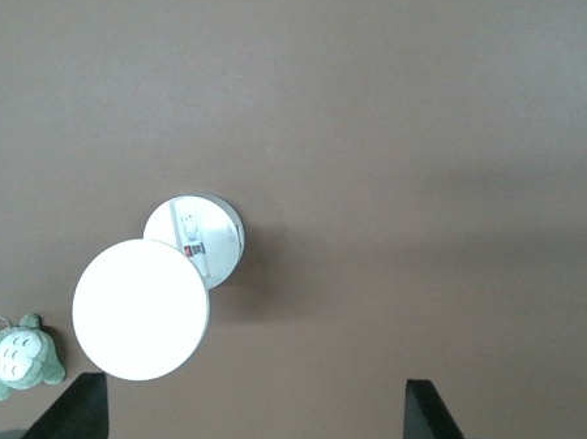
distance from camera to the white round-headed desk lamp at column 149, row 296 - 0.42 m
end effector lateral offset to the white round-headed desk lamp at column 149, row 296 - 0.11 m left
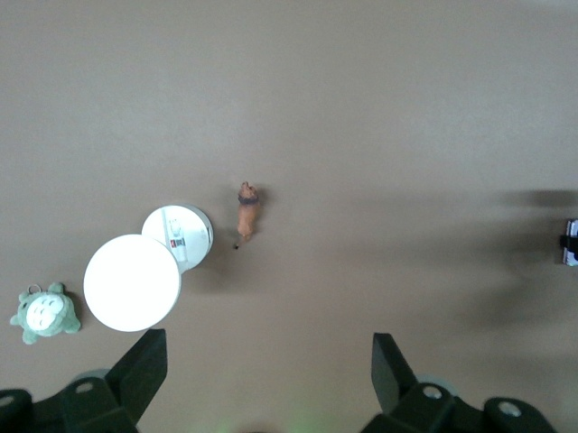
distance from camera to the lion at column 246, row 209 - 0.57 m
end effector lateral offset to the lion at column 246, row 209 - 0.06 m left
